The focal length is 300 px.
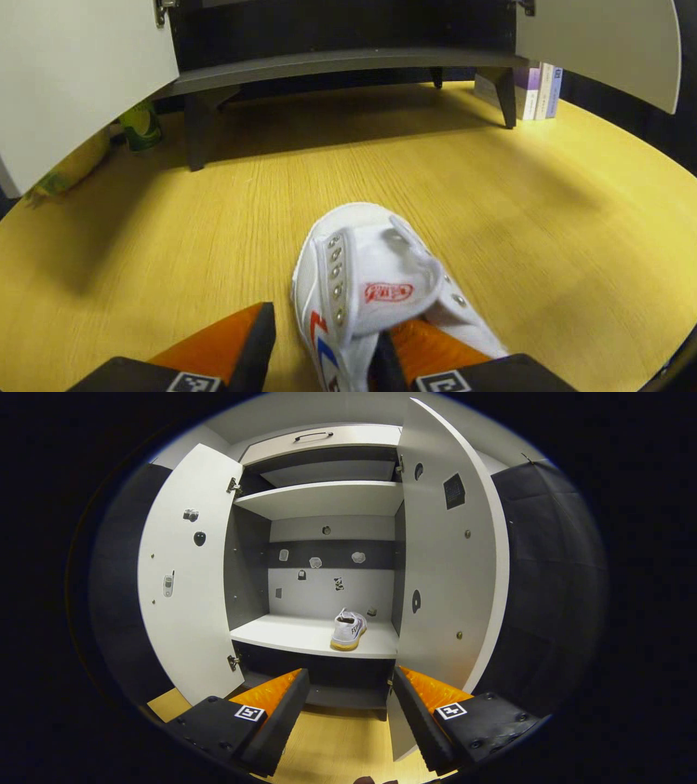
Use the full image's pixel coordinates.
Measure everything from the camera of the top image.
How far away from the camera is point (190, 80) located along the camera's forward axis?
258 millimetres

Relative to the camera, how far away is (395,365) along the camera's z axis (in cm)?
9.3

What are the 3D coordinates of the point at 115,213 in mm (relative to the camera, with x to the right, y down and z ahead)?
(-268, 31, 267)

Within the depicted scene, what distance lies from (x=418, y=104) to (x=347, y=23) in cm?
22.7

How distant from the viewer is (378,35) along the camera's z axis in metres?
0.514

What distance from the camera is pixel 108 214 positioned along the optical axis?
263 mm

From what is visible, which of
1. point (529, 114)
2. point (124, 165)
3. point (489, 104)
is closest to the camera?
point (124, 165)

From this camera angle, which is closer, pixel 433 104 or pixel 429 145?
pixel 429 145

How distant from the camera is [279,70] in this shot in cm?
27.2

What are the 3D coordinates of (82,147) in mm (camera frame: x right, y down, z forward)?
(-389, -69, 302)

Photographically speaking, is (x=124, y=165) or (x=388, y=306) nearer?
(x=388, y=306)

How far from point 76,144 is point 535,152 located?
1.549ft

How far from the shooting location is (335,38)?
0.500 m

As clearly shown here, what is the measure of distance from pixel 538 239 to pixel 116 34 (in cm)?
38.9

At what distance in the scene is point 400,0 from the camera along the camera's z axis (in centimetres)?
47.6

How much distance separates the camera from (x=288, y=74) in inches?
10.87

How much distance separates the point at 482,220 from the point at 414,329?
0.164 metres
